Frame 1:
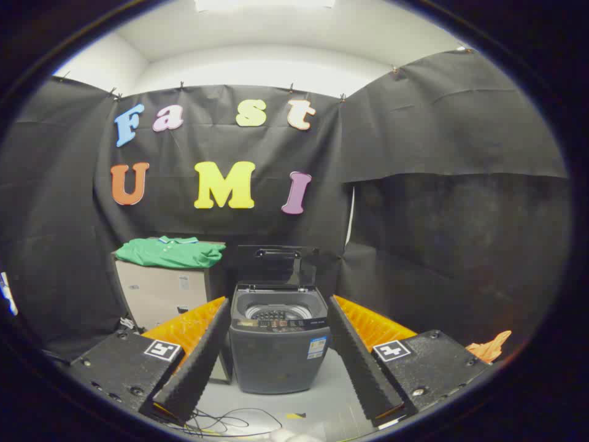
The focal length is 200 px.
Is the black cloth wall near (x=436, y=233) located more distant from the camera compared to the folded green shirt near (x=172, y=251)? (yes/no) Yes.
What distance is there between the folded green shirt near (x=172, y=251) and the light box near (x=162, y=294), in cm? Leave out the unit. 17.6
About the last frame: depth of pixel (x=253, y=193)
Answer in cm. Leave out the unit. 114.4
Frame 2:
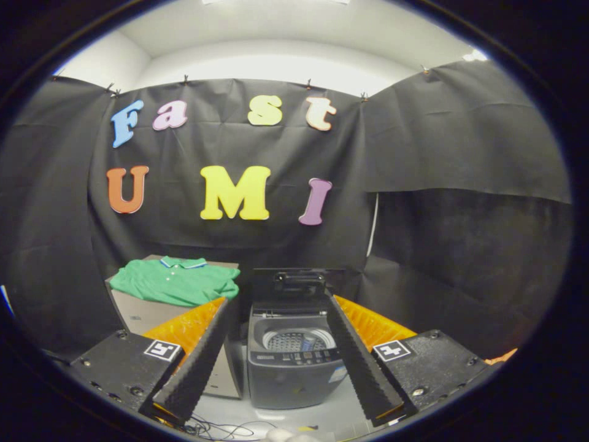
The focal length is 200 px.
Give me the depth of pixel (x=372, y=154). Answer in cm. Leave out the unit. 99.7
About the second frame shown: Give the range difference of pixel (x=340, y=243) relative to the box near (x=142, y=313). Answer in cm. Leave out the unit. 74.6
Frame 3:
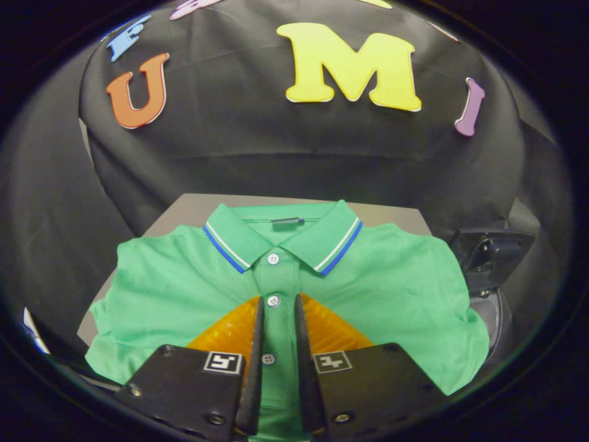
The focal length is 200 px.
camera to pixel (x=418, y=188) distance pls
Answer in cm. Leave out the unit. 58.0
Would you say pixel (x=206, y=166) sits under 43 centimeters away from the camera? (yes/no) No.
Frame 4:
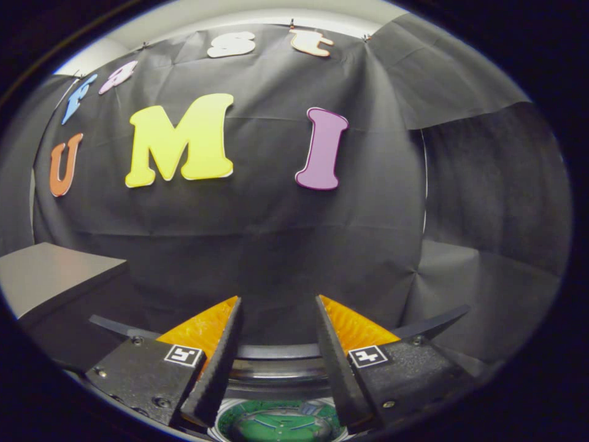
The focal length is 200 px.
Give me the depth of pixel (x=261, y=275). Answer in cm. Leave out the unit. 49.0
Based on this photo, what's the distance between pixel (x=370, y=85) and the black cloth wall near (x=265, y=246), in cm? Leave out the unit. 66.0
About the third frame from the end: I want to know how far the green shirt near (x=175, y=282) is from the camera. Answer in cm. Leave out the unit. 43.0
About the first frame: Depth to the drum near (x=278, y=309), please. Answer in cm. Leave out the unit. 75.4
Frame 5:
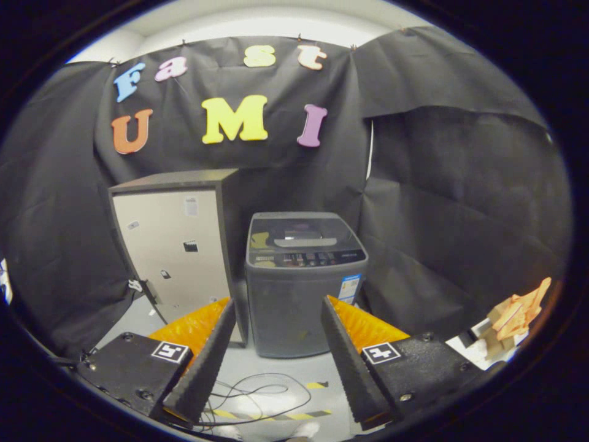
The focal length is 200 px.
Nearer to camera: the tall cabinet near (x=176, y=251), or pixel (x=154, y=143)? tall cabinet near (x=176, y=251)
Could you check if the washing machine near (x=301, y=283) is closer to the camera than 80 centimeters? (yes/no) Yes.
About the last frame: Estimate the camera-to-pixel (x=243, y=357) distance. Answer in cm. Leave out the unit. 43.0
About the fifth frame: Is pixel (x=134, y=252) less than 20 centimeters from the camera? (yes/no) No.
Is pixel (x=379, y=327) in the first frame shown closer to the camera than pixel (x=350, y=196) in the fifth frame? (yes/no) Yes.
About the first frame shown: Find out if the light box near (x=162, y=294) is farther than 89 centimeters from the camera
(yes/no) No.
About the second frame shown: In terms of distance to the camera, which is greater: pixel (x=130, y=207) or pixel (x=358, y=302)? pixel (x=358, y=302)
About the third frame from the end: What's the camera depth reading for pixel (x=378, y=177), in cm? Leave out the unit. 57.0
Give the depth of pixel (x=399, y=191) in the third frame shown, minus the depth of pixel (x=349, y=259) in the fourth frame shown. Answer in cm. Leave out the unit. 8.8
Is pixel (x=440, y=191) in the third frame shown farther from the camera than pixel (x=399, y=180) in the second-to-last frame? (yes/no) Yes.
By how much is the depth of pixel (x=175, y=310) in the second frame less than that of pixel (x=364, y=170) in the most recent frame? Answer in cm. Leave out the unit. 46.2
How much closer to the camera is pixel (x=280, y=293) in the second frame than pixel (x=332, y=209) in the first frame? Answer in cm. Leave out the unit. 53.4
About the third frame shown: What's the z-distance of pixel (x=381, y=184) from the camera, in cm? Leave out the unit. 58.7
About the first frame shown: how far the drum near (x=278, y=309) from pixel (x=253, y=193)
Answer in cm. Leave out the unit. 75.3
